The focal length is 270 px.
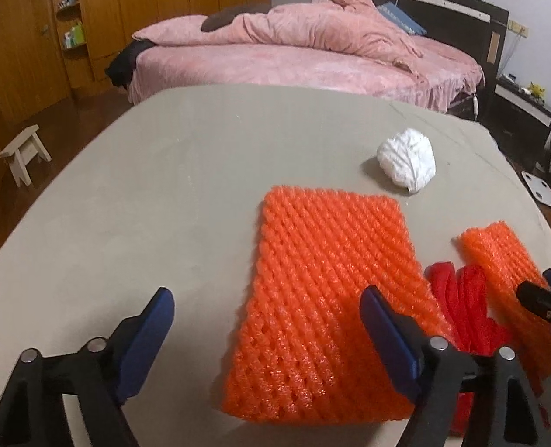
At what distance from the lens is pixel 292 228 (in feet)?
0.53

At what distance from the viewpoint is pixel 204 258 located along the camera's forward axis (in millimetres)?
164

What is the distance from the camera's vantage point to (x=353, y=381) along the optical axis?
96 mm

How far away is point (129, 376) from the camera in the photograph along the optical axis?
0.06 metres

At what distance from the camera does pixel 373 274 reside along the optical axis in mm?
136

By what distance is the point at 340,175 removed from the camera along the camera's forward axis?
0.22 m

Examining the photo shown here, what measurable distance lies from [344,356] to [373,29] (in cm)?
108.2

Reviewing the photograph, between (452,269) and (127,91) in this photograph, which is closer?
(452,269)

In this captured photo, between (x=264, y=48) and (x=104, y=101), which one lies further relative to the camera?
(x=104, y=101)

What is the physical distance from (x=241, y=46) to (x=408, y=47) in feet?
2.53

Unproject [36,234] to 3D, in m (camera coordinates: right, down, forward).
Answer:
(-0.218, 0.012, 0.172)

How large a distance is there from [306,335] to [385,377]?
0.04 meters

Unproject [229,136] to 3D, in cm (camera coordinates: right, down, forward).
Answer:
(-4.8, -9.1, 26.9)

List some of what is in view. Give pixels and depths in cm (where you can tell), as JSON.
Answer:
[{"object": "small white stool", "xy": [24, 152]}, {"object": "grey table", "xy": [128, 202], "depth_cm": 20.1}, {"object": "pink bed", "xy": [310, 49], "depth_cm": 84.4}]

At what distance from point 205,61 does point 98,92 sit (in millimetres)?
2407

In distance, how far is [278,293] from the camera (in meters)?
0.13

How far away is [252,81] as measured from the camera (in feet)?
1.77

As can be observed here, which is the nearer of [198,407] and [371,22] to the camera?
[198,407]
